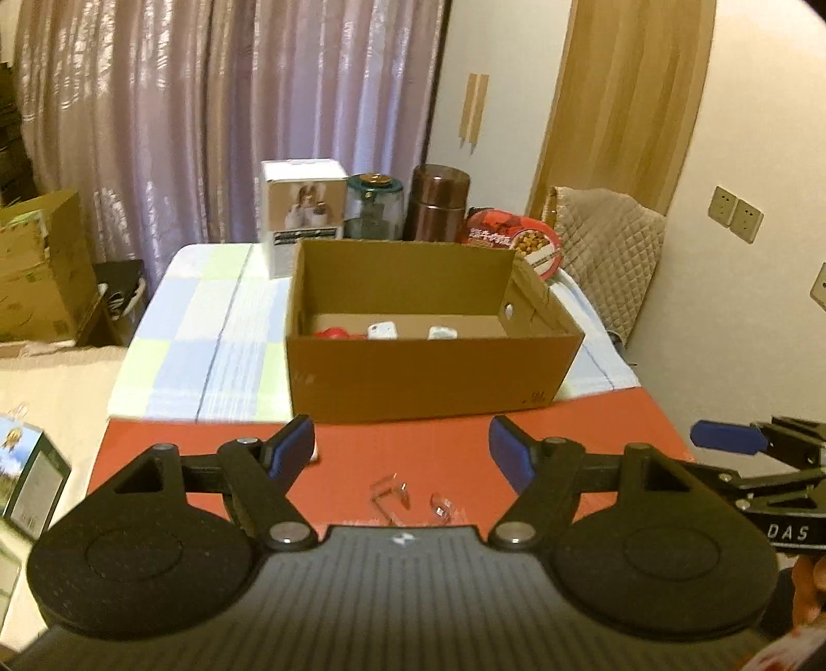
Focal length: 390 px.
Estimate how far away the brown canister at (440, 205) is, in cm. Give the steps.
True size ≈ 10.3 cm
Edges: (409, 200), (465, 209)
Apparent size = √((465 - 409)² + (209 - 200)²) = 57 px
Depth = focal length × true size / apparent size = 390 × 10.3 / 57 = 70.5 cm
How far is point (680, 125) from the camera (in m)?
0.73
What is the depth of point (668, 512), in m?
0.06
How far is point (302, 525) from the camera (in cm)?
6.2
